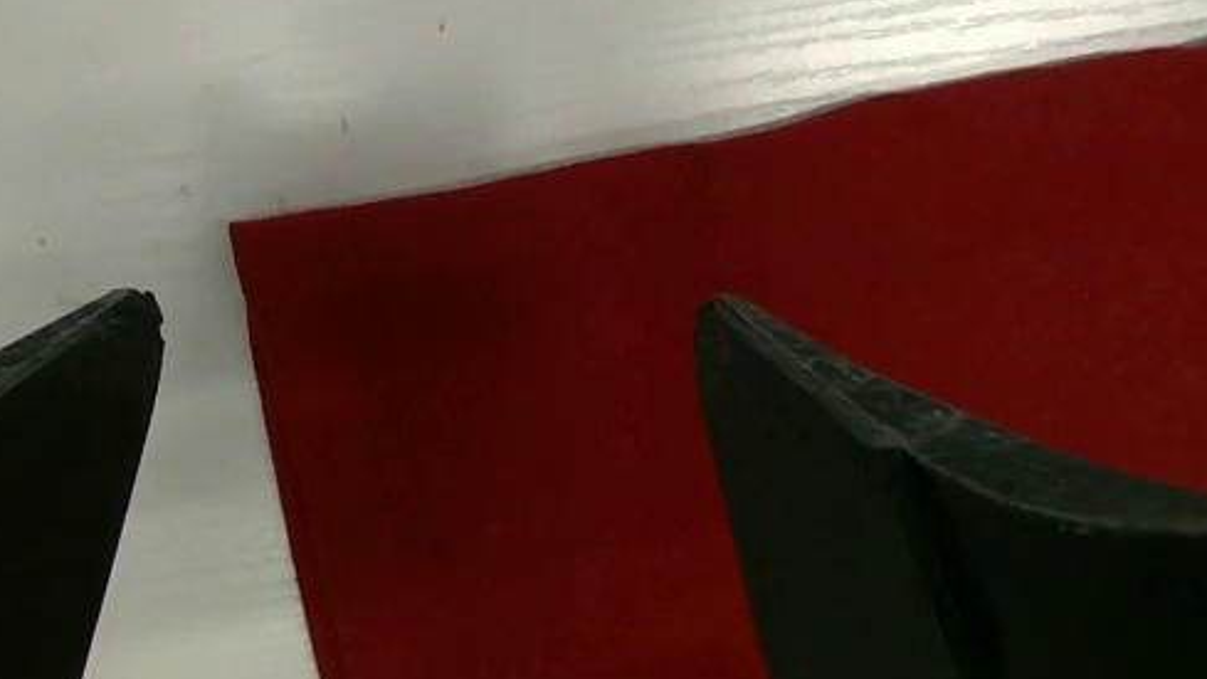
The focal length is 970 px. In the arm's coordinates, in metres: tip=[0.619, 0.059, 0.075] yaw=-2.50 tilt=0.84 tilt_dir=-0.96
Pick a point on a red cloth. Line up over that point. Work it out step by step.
Red cloth: at (1018, 243)
Spot straight below the gripper: (427, 264)
Offset right in the image ≈ 0.124 m
Offset up in the image ≈ 0.004 m
Image right, in the arm's axes = (cos(yaw), sin(yaw)) = (cos(-2.50), sin(-2.50)) = (-0.801, -0.598)
Image up, in the arm's axes = (-sin(yaw), cos(yaw)) = (0.598, -0.801)
Move = offset right * image right + offset up * image up = 0.124 * (-0.801, -0.598) + 0.004 * (0.598, -0.801) = (-0.097, -0.077) m
Target = tip + move = (0.619, 0.059) + (-0.097, -0.077) = (0.522, -0.018) m
Distance to move = sqrt((-0.097)^2 + (-0.077)^2) = 0.124 m
Already lined up (within 0.02 m)? 0.124 >= 0.02, so no
